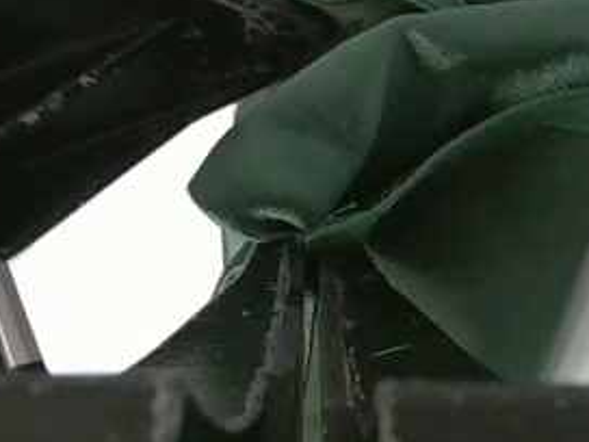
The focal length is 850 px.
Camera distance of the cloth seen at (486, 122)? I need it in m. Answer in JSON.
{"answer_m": 0.129}
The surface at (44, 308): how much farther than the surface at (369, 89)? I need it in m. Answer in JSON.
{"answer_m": 0.277}
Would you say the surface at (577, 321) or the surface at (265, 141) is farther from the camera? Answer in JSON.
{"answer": "surface at (577, 321)"}
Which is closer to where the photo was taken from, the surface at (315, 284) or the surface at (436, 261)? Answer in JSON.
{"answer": "surface at (315, 284)"}
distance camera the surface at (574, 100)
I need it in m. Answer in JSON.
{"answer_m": 0.127}
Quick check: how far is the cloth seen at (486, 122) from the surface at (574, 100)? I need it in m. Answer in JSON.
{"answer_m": 0.014}
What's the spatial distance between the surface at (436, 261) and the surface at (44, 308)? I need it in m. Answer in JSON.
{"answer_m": 0.293}
